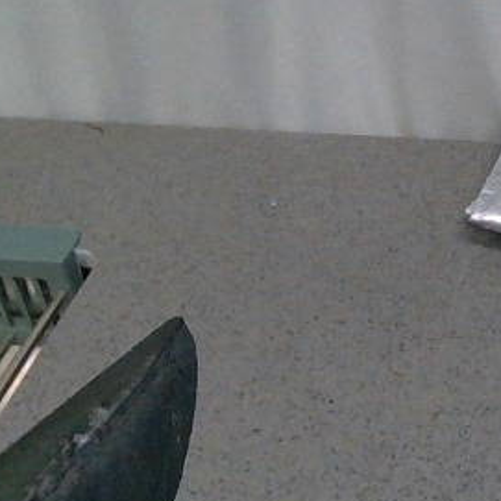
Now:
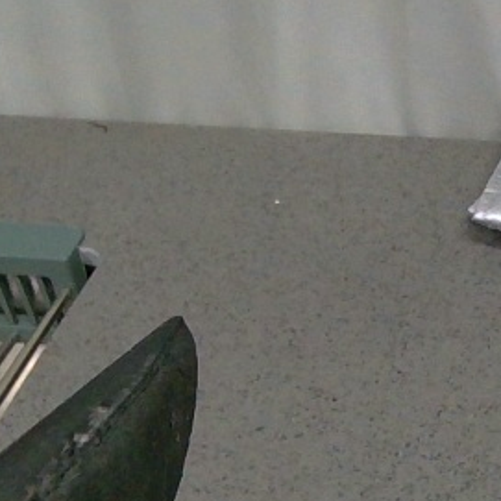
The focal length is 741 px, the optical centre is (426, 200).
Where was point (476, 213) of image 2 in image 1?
[472, 214]
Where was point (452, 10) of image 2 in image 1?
[448, 10]
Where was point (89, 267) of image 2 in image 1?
[85, 269]
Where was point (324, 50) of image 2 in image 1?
[320, 51]
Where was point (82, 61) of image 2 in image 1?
[78, 63]
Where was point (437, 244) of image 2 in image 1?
[434, 246]
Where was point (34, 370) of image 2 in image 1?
[29, 373]
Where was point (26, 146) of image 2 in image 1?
[22, 148]
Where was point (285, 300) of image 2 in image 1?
[282, 302]
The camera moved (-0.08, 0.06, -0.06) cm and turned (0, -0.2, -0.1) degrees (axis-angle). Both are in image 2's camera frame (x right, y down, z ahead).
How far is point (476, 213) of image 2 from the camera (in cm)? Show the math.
Match in image 1: (472, 214)
Lens distortion: small
Corrected for the turn = (472, 214) rotated by (0, 0.2, 0.1) degrees = (475, 214)
Parallax in x = 475 − 476 = -1 px, too small to triangulate
Depth ≈ 51.6 cm
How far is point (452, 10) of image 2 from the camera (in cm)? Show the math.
Match in image 1: (448, 10)
Lens distortion: small
Corrected for the turn = (448, 10) rotated by (0, 0.2, 0.1) degrees = (451, 10)
Parallax in x = 451 − 452 = -1 px, too small to triangulate
Depth ≈ 59.4 cm
